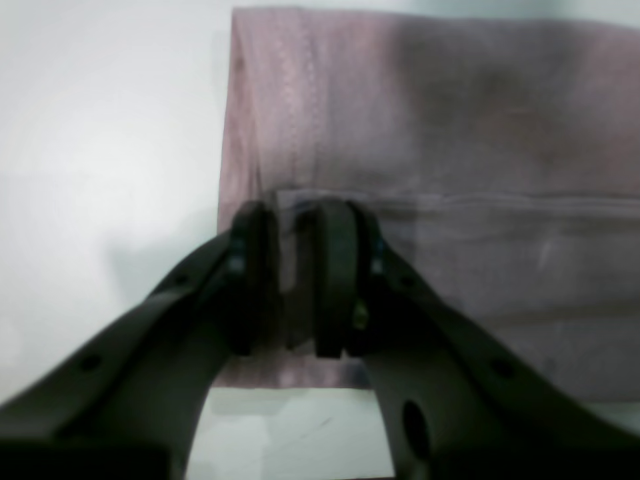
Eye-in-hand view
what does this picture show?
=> a black two-fingered gripper is over a folded greyish-mauve piece of fabric lying on a pale surface.
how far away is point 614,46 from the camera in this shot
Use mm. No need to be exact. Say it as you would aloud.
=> one hundred thirty-eight millimetres
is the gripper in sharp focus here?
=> no, the dark gripper fingers look blurry.
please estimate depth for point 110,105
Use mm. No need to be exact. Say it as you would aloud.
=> one hundred twenty-seven millimetres
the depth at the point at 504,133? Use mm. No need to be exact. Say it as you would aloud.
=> one hundred thirty-six millimetres
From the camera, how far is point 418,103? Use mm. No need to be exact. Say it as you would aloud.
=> one hundred twenty-six millimetres
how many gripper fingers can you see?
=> there are two gripper fingers.
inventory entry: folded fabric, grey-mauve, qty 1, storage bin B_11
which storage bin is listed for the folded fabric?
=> bin B_11
